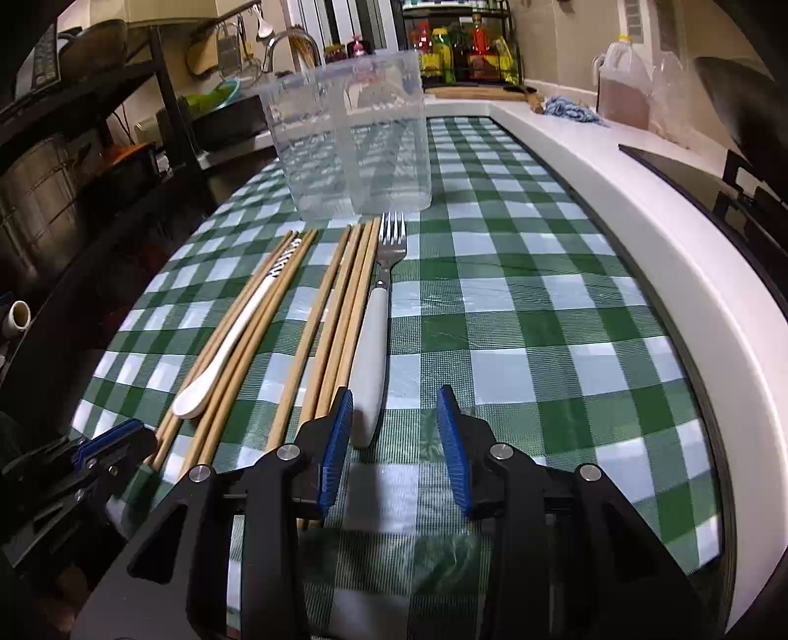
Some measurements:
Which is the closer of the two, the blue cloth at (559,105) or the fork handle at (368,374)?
The fork handle, by the look of it.
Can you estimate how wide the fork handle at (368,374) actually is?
Probably around 18 millimeters.
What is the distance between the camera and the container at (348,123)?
Estimated at 225 millimeters.
